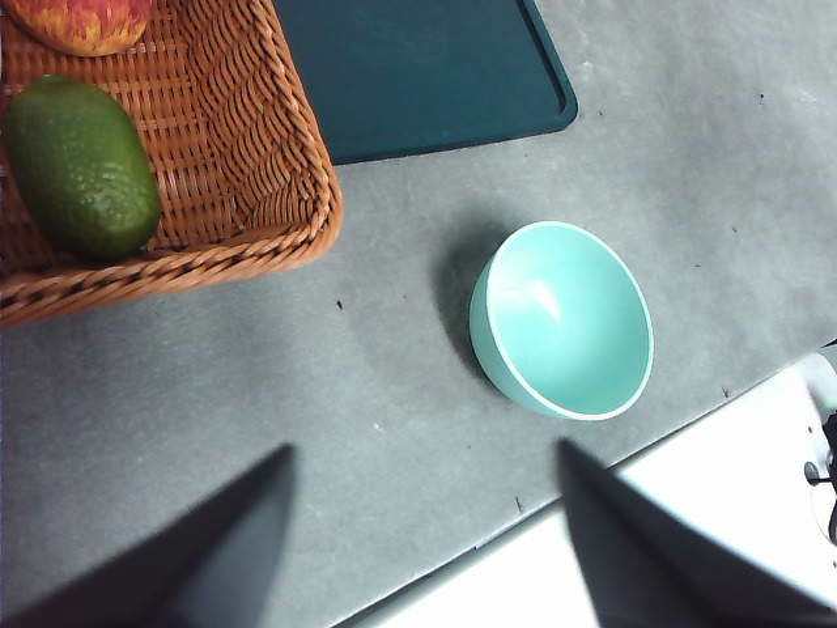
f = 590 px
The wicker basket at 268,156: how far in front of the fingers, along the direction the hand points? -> 8.1 inches more.
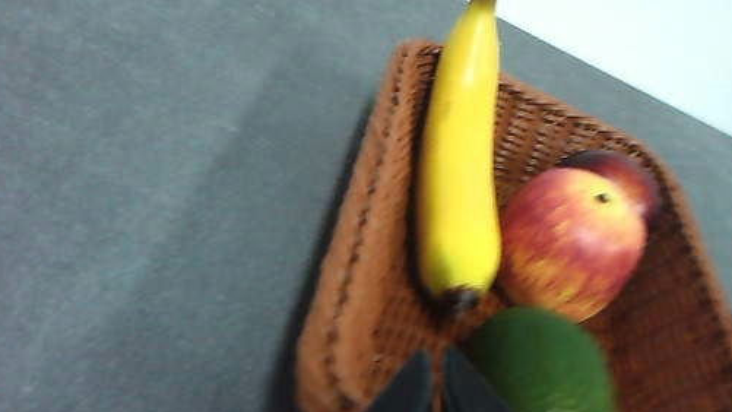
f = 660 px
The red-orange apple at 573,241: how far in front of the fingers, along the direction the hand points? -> 6.8 inches more.
